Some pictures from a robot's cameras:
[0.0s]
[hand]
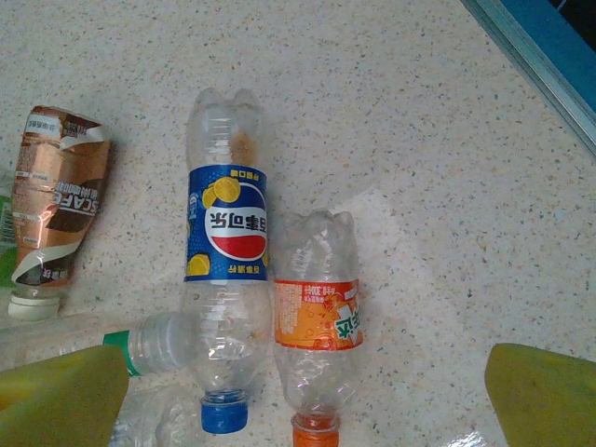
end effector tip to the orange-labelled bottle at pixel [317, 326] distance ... 0.13 metres
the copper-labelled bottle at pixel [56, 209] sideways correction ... 0.19 metres to the left
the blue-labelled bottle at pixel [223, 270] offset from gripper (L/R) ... 0.05 metres to the left
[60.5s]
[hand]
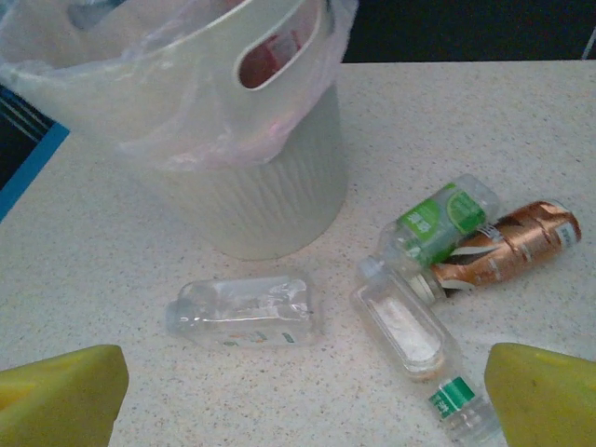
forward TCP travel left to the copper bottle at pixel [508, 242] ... 0.23 metres
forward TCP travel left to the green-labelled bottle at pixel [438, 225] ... 0.27 metres
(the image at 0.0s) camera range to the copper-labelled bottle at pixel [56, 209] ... 0.27 metres
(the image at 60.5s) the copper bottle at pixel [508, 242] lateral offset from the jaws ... 0.20 metres to the right
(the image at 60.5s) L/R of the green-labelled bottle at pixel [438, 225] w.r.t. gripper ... right
